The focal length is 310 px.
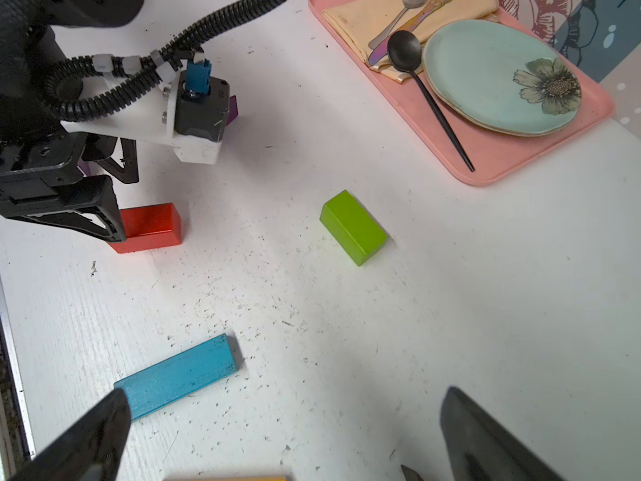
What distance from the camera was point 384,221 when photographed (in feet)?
1.105

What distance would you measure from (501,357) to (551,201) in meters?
0.185

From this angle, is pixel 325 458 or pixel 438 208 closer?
pixel 325 458

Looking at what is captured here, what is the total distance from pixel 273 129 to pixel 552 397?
359 millimetres

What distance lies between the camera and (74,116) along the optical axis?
0.142 metres

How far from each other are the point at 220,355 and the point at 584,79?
56.1 centimetres

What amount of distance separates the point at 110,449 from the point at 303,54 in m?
0.456

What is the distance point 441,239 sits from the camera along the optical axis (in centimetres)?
33.8

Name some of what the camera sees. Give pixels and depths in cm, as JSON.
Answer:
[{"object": "green brick", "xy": [353, 228], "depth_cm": 29.4}, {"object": "red brick", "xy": [151, 228], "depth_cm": 26.6}, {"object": "blue bar", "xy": [176, 377], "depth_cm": 23.7}]

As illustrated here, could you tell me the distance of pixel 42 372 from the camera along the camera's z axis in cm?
23.5

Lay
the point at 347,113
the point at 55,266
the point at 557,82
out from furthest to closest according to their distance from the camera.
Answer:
the point at 557,82 > the point at 347,113 > the point at 55,266

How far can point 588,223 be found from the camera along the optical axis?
372 millimetres

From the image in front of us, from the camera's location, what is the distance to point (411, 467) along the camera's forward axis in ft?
0.834

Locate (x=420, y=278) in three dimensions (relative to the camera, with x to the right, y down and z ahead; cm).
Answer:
(9.4, 3.3, 31.7)

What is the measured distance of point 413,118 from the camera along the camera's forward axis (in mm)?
400

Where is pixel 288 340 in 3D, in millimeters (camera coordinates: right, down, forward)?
(-29, 81, 275)

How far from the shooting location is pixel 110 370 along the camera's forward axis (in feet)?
0.798

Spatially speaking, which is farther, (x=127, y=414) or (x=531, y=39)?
(x=531, y=39)
